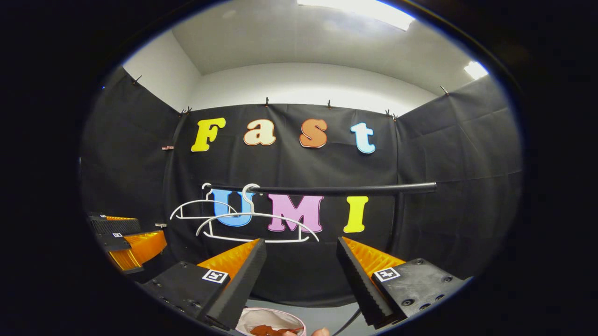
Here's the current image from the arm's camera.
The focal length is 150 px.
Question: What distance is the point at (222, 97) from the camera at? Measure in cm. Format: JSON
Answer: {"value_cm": 110.7}

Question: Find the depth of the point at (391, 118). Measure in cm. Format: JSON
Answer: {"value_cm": 118.0}

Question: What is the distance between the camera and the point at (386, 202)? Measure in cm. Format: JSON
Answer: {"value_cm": 99.3}

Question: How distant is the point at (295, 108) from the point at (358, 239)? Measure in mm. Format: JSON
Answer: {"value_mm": 1254}

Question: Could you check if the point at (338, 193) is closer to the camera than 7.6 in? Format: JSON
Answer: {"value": false}

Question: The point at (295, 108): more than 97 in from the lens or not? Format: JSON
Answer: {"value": false}

